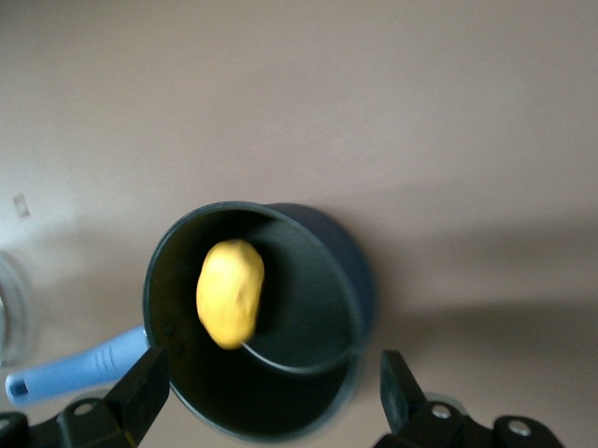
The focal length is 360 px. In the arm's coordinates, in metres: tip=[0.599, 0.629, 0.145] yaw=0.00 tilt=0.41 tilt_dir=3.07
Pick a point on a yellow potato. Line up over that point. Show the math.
Yellow potato: at (231, 277)
Going straight down, the gripper lands at: (357, 281)
Offset right in the image ~ -0.088 m
Offset up in the image ~ 0.008 m
Image right, in the arm's axes = (cos(yaw), sin(yaw)) = (cos(0.00), sin(0.00)) = (1.000, 0.000)
Image up, in the arm's axes = (-sin(yaw), cos(yaw)) = (0.000, 1.000)
Move = offset right * image right + offset up * image up = -0.088 * (1.000, 0.000) + 0.008 * (0.000, 1.000) = (-0.088, 0.008) m
Goal = tip + move = (0.599, 0.629) + (-0.088, 0.008) = (0.511, 0.637) m
Distance to move = sqrt((-0.088)**2 + 0.008**2) = 0.088 m
Lined up before the move (within 0.02 m)? 0.088 >= 0.02, so no
